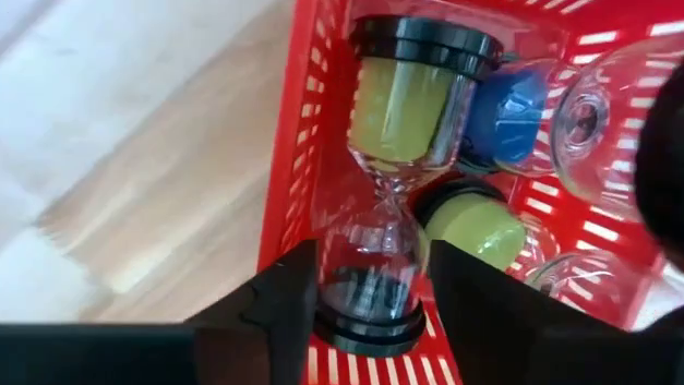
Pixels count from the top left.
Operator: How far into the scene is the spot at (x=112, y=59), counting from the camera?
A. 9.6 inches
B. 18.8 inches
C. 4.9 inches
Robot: C.
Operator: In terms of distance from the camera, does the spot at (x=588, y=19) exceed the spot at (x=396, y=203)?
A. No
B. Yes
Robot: B.
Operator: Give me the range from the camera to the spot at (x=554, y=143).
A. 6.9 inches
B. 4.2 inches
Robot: B.
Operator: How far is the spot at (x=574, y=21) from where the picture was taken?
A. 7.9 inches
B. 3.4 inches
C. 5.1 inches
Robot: C.
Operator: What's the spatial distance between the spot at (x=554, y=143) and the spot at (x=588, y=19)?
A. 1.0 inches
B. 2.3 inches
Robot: B.
